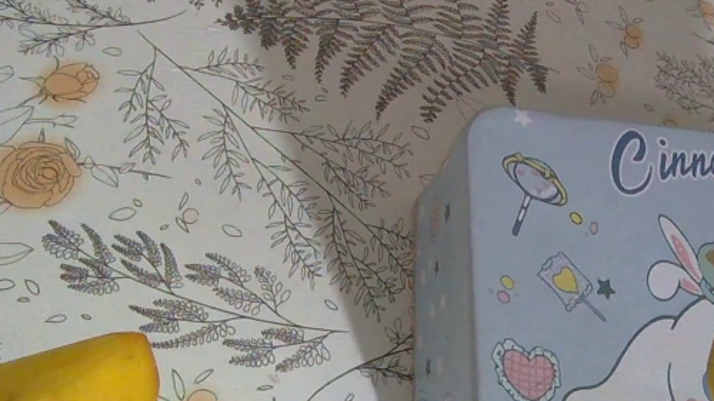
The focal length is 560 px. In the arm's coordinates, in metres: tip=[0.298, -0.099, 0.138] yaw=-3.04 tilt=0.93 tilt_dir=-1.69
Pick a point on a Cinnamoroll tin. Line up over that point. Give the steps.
Cinnamoroll tin: pixel (646, 281)
Going straight down, the gripper lands at: (334, 389)
Offset right in the image ≈ 0.081 m
Offset up in the image ≈ 0.027 m
Image right, in the arm's axes = (cos(yaw), sin(yaw)) = (cos(-3.04), sin(-3.04)) = (-0.995, -0.101)
Image up, in the arm's axes = (-sin(yaw), cos(yaw)) = (0.101, -0.995)
Move = offset right · image right + offset up · image up = 0.081 · (-0.995, -0.101) + 0.027 · (0.101, -0.995) = (-0.078, -0.035) m
New position = tip + move = (0.298, -0.099) + (-0.078, -0.035) = (0.220, -0.134) m
Distance to move = √((-0.078)² + (-0.035)²) = 0.085 m
Lined up before the move (within 0.02 m)? 0.085 ≥ 0.02, so no
